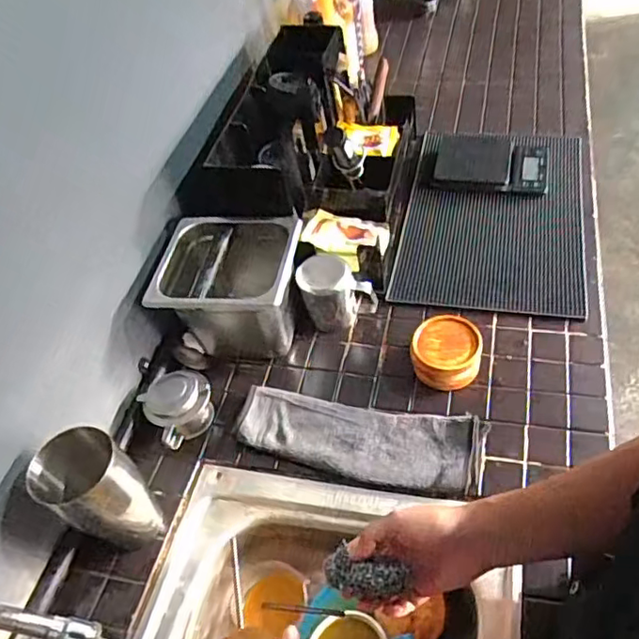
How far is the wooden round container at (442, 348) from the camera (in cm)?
79.2
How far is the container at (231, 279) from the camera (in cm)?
81.1
